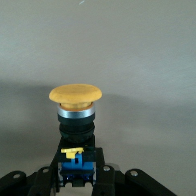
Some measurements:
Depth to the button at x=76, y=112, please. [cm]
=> 11 cm.
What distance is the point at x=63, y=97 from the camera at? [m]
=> 0.11 m.
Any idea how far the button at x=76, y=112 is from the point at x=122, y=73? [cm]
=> 11 cm.
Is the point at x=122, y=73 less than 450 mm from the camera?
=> Yep.
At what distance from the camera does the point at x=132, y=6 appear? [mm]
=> 196 mm.
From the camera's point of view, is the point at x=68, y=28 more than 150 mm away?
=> Yep.
